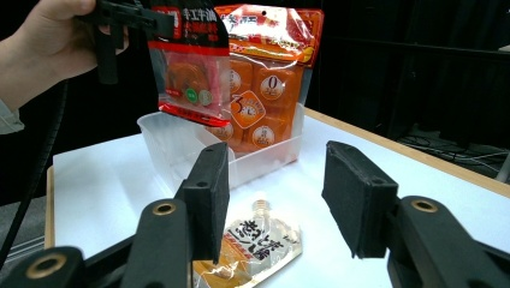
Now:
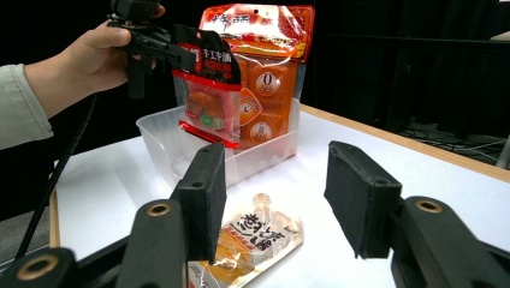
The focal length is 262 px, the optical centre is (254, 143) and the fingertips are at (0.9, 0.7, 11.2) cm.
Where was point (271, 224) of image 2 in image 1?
[270, 232]
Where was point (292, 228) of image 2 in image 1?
[292, 238]
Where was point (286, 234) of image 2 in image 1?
[285, 244]
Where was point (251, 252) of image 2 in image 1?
[249, 261]
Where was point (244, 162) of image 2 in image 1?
[245, 166]
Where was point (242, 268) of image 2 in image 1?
[239, 277]
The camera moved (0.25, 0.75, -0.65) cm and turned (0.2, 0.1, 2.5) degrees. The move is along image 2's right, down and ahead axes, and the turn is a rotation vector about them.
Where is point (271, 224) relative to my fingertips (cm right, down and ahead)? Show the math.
Same point in image 1: (270, 232)
Lens distortion: small
Corrected for the turn = (270, 232) rotated by (-0.2, -0.1, -2.5) degrees = (273, 232)
Shift in y = 232 - 224 = 8 px, too small to triangulate
Depth by eye ≈ 30.4 cm
Right of the camera = (x - centre x) × depth / focal length = (271 - 254) × 30.4 / 262 = 2.0 cm
Down from the camera = (y - centre y) × depth / focal length = (224 - 143) × 30.4 / 262 = 9.4 cm
From the fingertips = (right, down, depth) - fingertips = (2.0, 9.4, 30.4) - (0.9, 0.7, 11.2) = (1.1, 8.7, 19.2) cm
Would closing now pinch that exact spot? no
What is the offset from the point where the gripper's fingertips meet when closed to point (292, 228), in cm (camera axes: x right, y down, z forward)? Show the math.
Same point in image 1: (292, 238)
Lens distortion: small
Corrected for the turn = (292, 238) rotated by (-0.2, -0.1, -2.5) degrees = (296, 237)
Shift in y = 237 - 228 = 9 px, too small to triangulate
Depth by eye ≈ 29.3 cm
Right of the camera = (x - centre x) × depth / focal length = (292 - 254) × 29.3 / 262 = 4.2 cm
Down from the camera = (y - centre y) × depth / focal length = (228 - 143) × 29.3 / 262 = 9.5 cm
From the fingertips = (right, down, depth) - fingertips = (4.2, 9.5, 29.3) - (0.9, 0.7, 11.2) = (3.3, 8.8, 18.1) cm
Would closing now pinch that exact spot? no
